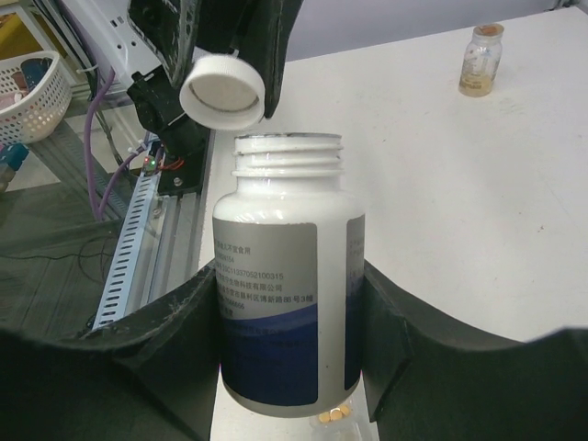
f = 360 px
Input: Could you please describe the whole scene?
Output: A gripper with dark fingers holds a white bottle with a grey and blue label over a white tabletop, while another dark gripper above holds a round white cap. A small glass jar stands further back on the table. To the left are a metal rail, some cables and a white basket with items in it.
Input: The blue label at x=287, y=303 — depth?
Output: It's about 0.101 meters away.
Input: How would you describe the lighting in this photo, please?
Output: Bright and fairly even
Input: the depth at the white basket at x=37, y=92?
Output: 0.664 meters from the camera.
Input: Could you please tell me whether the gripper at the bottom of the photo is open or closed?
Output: Closed around a bottle
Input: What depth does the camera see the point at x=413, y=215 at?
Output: Estimated at 0.445 meters.
